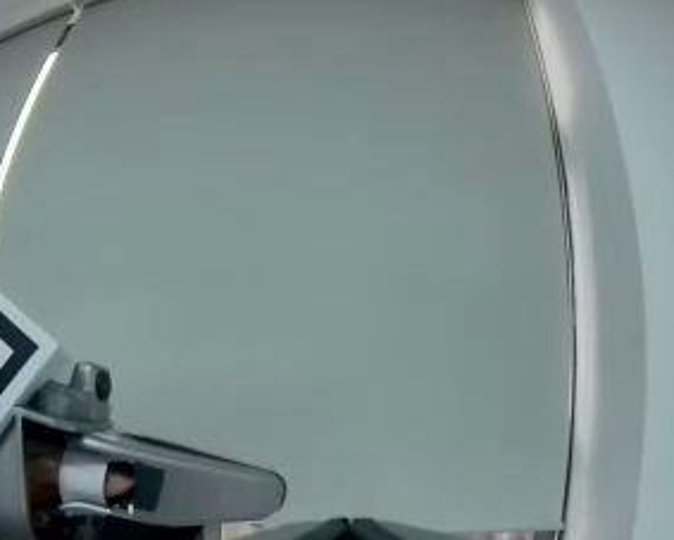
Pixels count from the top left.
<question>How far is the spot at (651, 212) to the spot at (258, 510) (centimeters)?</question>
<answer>84.0 centimeters</answer>
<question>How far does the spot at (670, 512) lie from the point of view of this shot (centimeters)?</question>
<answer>41.5 centimeters</answer>
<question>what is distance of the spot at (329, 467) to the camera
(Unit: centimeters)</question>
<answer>67.7 centimeters</answer>
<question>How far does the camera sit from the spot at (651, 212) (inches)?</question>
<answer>23.2 inches</answer>
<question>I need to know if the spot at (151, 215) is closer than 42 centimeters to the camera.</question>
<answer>no</answer>
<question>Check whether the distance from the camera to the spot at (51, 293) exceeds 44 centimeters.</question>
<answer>yes</answer>
